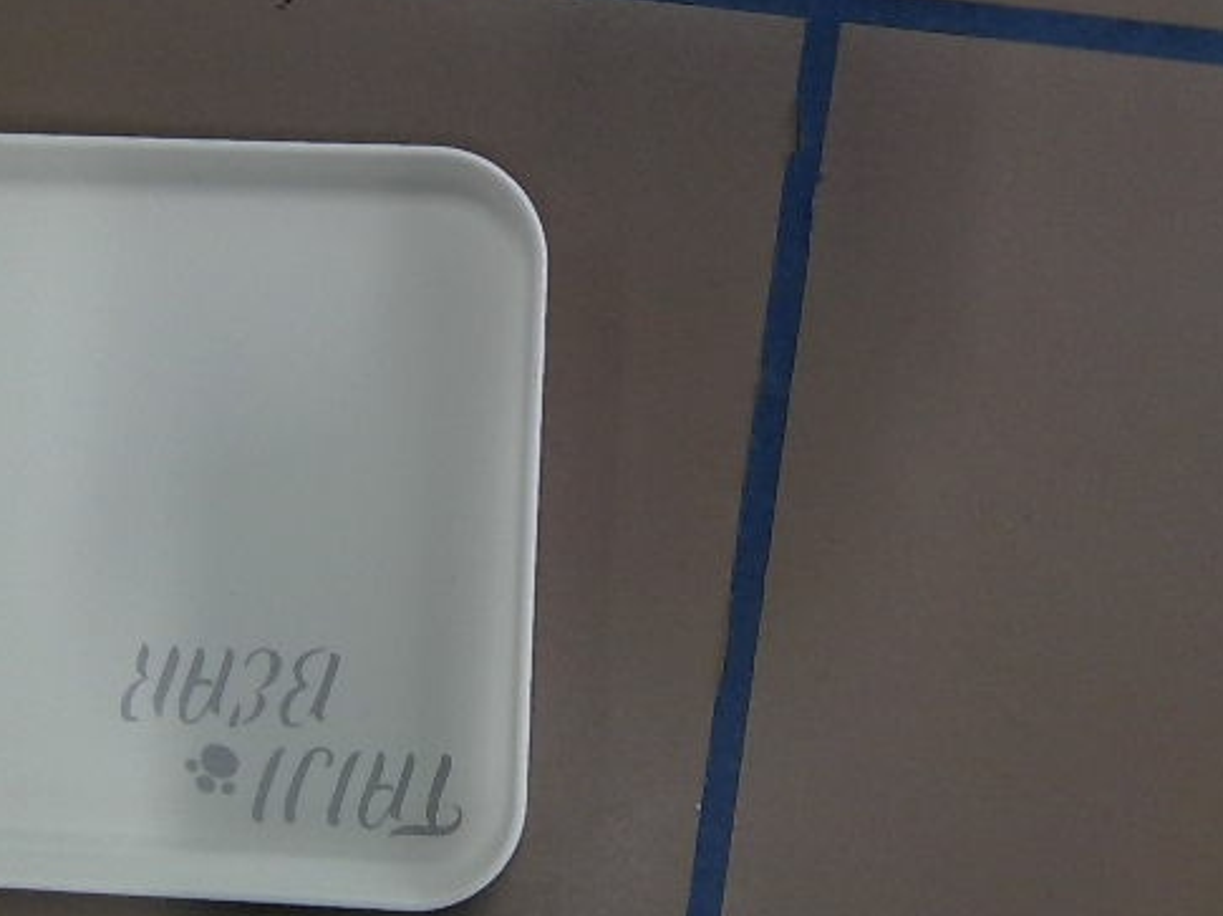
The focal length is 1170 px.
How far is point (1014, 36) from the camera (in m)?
0.34
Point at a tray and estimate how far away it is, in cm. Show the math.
Location: (144, 435)
Opposite edges: (125, 892), (147, 140)
Size in pixels = √((147 - 125)² + (892 - 140)²) = 752 px
Real size ≈ 22.4 cm
Distance = focal length × real size / size in pixels = 1170 × 22.4 / 752 = 34.9 cm
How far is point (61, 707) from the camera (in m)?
0.35
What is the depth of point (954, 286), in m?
0.34
